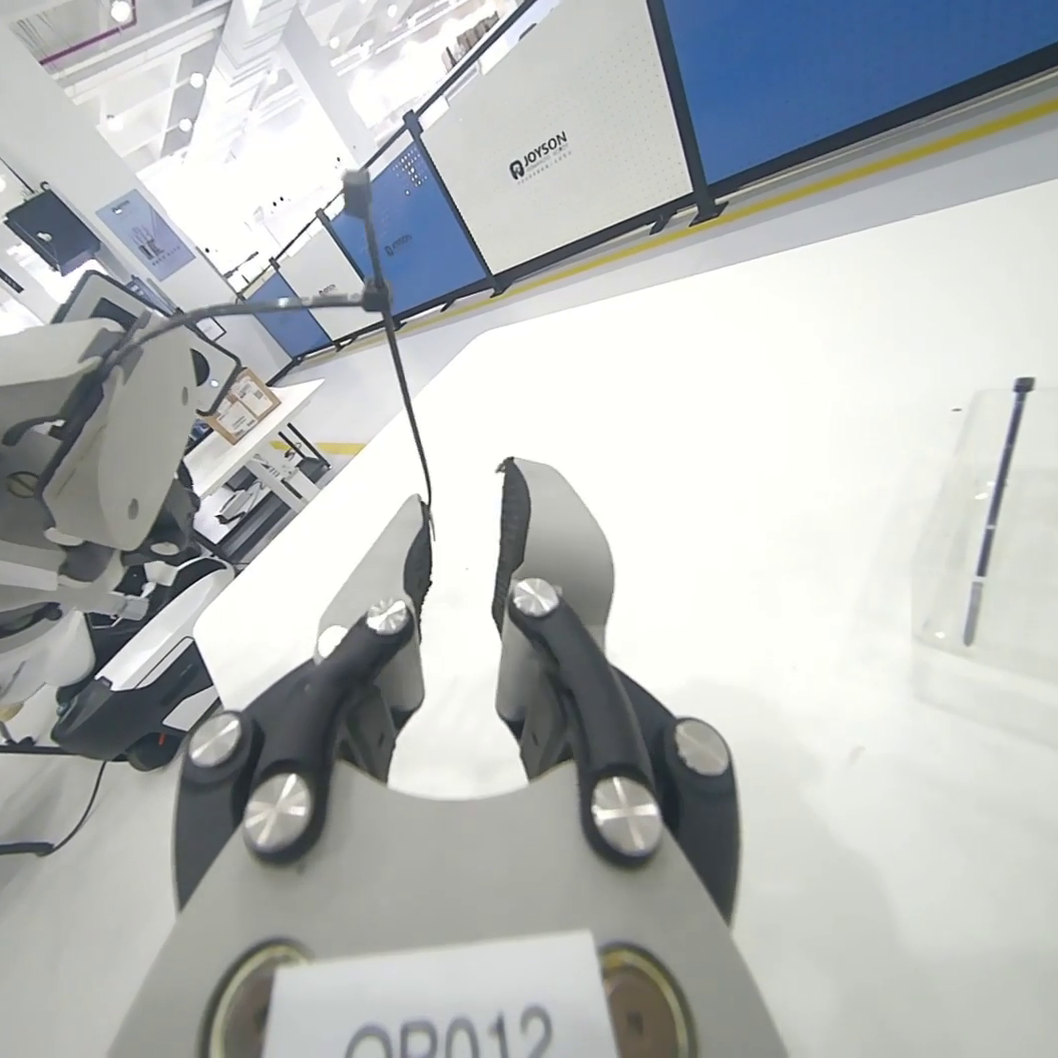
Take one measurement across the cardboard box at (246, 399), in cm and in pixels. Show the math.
Real span ~ 25.2 cm
Edges: (215, 431), (264, 382)
Span in pixels = sqrt((264 - 215)**2 + (431 - 382)**2) = 69 px
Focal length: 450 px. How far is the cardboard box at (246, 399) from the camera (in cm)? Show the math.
Depth = focal length * real span / span in pixels = 450 * 25.2 / 69 = 164.3 cm
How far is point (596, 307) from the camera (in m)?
0.53
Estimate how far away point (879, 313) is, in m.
0.28
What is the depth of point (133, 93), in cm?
363.2
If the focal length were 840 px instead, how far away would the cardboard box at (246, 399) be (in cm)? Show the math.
Depth = focal length * real span / span in pixels = 840 * 25.2 / 69 = 306.8 cm
